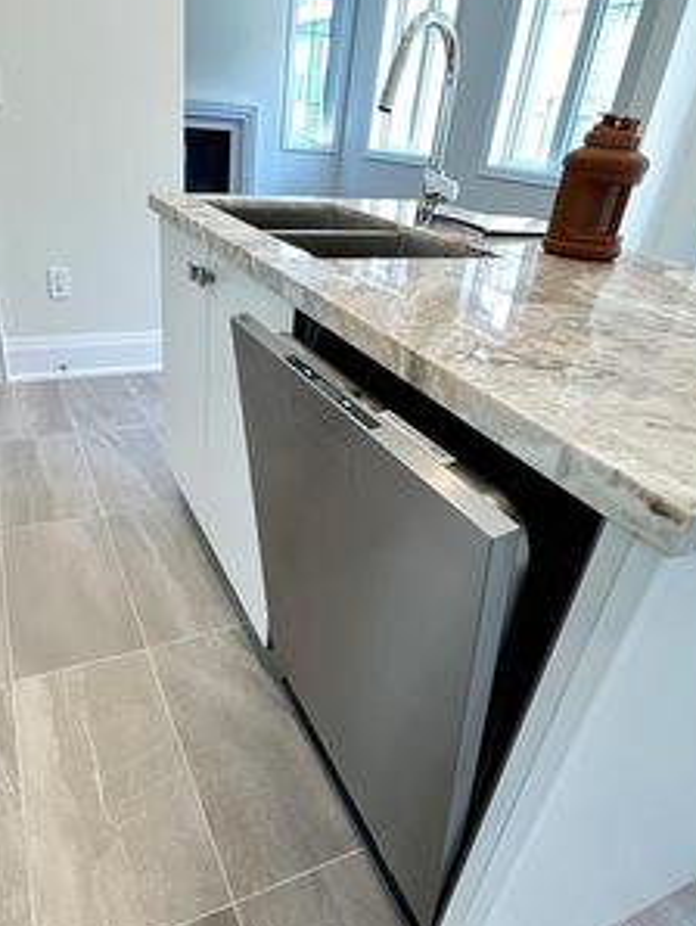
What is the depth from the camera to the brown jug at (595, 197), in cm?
115.3
